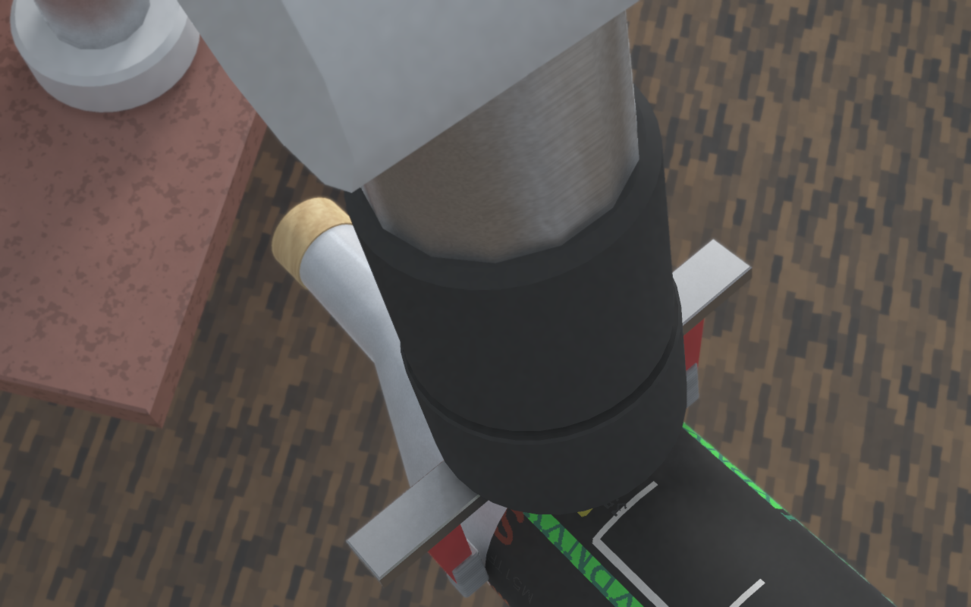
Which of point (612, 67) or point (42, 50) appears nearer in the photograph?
point (612, 67)

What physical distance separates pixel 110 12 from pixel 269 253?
77.7 centimetres

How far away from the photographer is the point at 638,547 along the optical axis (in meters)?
0.331

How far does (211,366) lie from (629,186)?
3.885 feet

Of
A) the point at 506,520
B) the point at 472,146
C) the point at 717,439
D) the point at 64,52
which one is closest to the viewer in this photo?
the point at 472,146

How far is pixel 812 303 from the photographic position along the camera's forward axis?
1.398m

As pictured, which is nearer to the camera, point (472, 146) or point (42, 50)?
point (472, 146)

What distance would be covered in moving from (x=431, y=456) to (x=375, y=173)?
19.1cm

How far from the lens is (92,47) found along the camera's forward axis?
26.66 inches

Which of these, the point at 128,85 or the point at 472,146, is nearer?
the point at 472,146

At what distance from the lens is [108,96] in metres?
0.686

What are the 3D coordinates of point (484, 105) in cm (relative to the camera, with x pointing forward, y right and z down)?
(20.5, 0.0, -3.2)

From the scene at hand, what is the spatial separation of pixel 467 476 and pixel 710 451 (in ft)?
0.270

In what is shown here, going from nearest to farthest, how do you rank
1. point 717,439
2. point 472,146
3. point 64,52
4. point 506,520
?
point 472,146 → point 506,520 → point 64,52 → point 717,439

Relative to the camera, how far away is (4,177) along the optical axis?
690mm

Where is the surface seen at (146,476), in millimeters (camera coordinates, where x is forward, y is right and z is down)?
(1332, -359, 184)

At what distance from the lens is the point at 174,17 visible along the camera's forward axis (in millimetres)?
686

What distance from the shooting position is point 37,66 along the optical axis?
26.68 inches

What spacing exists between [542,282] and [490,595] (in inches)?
42.87

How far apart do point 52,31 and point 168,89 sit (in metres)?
0.067

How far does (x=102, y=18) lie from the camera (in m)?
0.657

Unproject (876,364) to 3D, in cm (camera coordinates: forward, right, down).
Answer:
(137.2, 42.7, 6.7)

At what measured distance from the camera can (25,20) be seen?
68.6 centimetres
